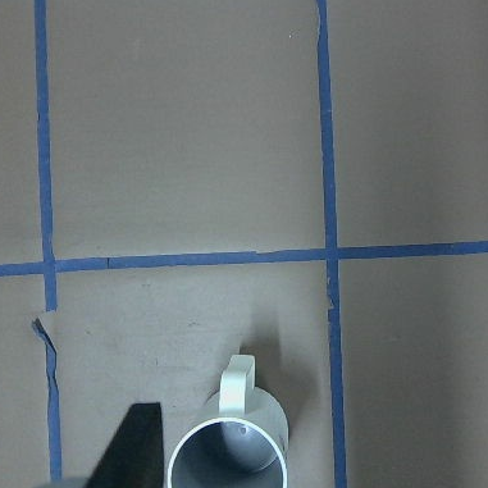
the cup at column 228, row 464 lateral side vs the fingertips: Left.
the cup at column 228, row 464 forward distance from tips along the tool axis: 12 inches.
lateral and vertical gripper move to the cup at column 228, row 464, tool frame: Left: 3 inches, down: 8 inches.
